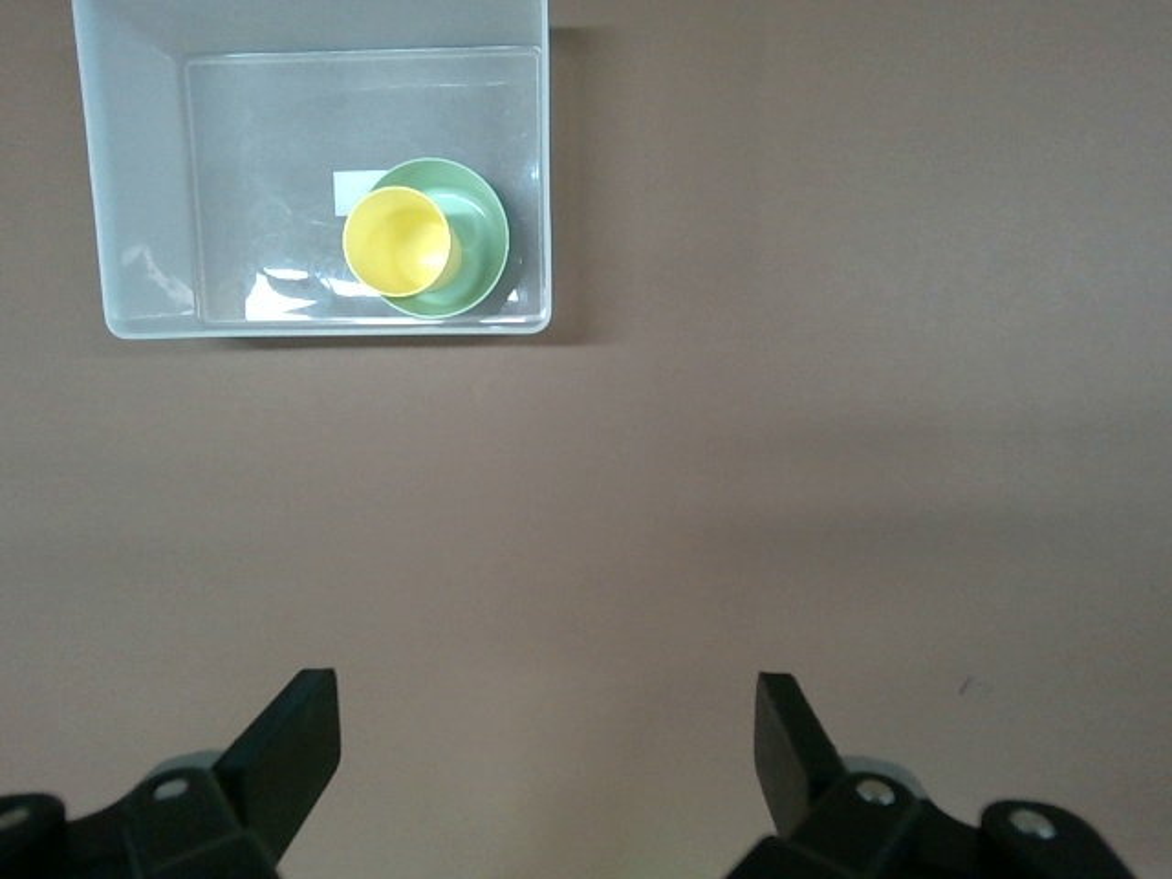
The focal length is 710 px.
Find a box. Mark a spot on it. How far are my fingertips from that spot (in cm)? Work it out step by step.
Where the fingertips would meet: pixel (547, 715), depth: about 16.4 cm
Box: pixel (242, 118), depth: about 57.2 cm
Ahead = object depth - fingertip depth = 57.2 - 16.4 = 40.8 cm
Right of the fingertips: about -27.4 cm
Down from the fingertips: about -33.0 cm
Straight-line distance = sqrt(ahead^2 + right^2 + down^2) = sqrt(40.8^2 + (-27.4)^2 + (-33.0)^2) = 59.2 cm
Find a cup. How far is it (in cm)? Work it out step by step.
Location: (400, 246)
Edge pixels: (370, 192), (424, 290)
Span in the image = sqrt((424 - 370)^2 + (290 - 192)^2) = 112 px
Real span: about 7.8 cm
Distance from the camera = focal length * real span / span in the image = 710 * 7.8 / 112 = 49.4 cm
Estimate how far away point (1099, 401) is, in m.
0.584
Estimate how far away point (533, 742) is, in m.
0.638
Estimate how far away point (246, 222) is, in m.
0.584
